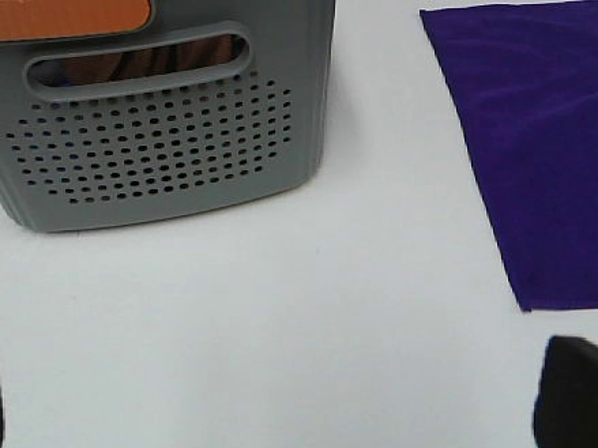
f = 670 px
- fingertip-to-orange handle lateral offset: Left by 86 millimetres.
- Camera frame vertical offset sign from the gripper axis for the orange handle: Up.
